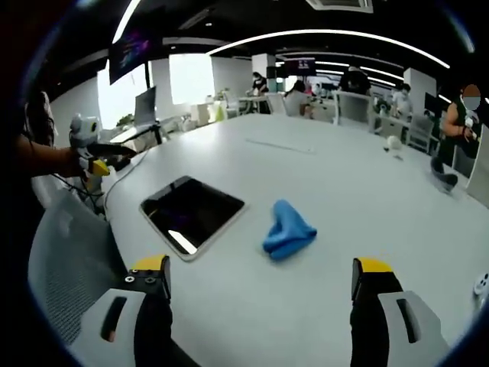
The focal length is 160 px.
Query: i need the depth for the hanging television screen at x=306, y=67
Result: 211.2 cm
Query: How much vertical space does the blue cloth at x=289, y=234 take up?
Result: 3.2 cm
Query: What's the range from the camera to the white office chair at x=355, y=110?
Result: 125.1 cm
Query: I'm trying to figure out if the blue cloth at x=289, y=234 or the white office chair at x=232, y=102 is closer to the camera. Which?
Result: the blue cloth
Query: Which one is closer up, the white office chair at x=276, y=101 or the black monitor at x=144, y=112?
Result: the black monitor
